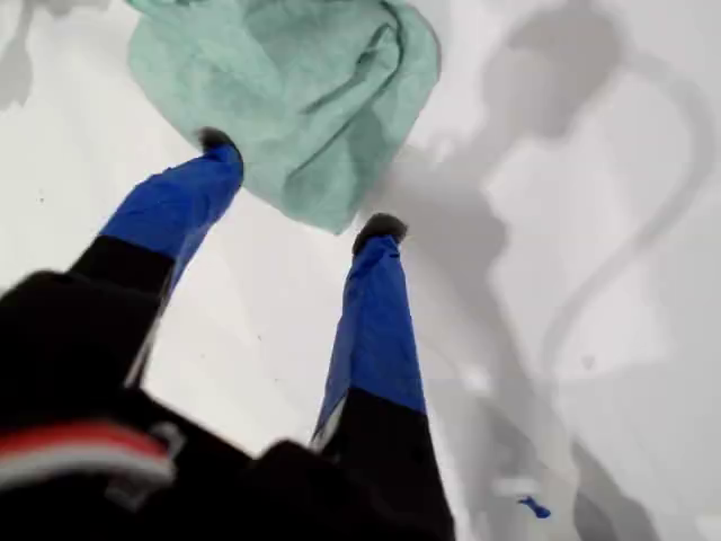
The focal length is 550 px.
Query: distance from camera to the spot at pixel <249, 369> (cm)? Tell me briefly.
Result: The range from the camera to the spot at pixel <249, 369> is 34.0 centimeters.
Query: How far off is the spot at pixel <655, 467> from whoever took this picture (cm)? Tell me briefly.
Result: The distance from the camera to the spot at pixel <655, 467> is 24.4 centimeters.
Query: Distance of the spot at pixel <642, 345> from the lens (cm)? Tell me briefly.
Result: The range from the camera to the spot at pixel <642, 345> is 23.9 centimeters.
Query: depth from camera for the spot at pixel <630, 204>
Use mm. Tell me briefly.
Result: The camera is separated from the spot at pixel <630, 204> by 234 millimeters.
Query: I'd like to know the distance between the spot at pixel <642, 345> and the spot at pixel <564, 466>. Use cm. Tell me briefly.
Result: Going straight from the spot at pixel <642, 345> to the spot at pixel <564, 466> covers 6.8 centimeters.
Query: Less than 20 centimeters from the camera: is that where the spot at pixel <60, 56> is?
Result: No.
